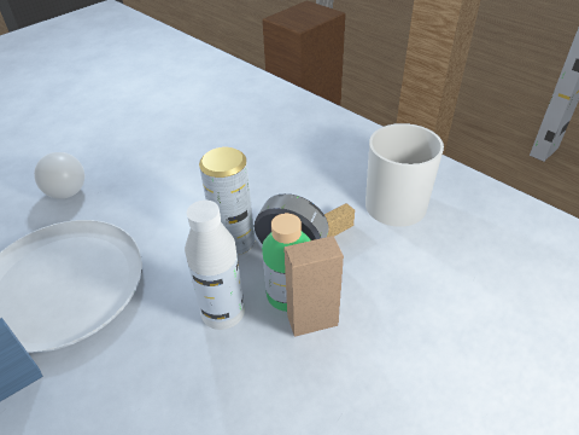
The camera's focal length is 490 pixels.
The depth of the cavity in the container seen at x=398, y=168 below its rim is 9.9 cm.
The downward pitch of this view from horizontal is 44°.
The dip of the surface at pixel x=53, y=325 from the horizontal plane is 0°.
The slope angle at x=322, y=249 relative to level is 0°.
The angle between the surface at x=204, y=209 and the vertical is 90°.
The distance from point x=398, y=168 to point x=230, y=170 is 19.8 cm.
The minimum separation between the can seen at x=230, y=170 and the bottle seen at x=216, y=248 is 5.5 cm.
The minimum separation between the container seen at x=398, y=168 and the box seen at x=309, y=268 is 14.9 cm.
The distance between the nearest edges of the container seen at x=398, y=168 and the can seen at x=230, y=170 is 15.4 cm.
